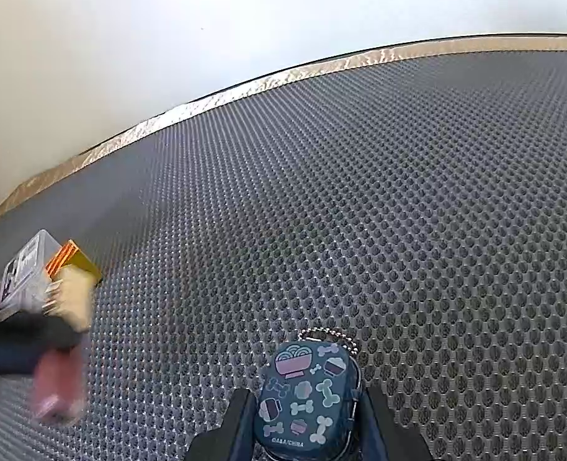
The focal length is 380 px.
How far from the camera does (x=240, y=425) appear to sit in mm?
86

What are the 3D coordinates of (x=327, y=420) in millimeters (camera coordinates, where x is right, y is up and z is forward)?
(12, -52, 95)

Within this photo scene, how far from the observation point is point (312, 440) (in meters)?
0.092

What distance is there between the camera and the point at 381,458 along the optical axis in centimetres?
7.1

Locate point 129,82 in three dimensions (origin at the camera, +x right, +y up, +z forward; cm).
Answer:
(-28.0, 28.3, 62.9)

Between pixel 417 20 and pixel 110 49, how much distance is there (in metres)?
0.507

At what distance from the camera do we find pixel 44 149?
723 mm

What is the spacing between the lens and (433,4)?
1.526 feet

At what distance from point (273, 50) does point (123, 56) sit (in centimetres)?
26.9

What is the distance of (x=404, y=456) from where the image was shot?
71 mm

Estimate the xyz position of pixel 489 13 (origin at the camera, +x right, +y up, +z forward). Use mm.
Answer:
(291, 345, 446)

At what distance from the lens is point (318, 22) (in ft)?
1.717

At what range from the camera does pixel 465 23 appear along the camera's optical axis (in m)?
0.466

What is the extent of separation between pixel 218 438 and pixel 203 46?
628mm

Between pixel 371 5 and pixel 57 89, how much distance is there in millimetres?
585

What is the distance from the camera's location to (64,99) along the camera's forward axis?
25.46 inches

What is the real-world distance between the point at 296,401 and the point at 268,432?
0.040 feet

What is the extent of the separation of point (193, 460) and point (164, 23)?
0.654m
